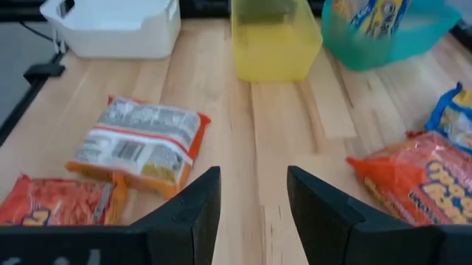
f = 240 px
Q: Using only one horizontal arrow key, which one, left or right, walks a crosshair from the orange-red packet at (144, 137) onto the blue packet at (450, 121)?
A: Right.
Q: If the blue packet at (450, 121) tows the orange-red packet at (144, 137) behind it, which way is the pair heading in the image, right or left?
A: Right.
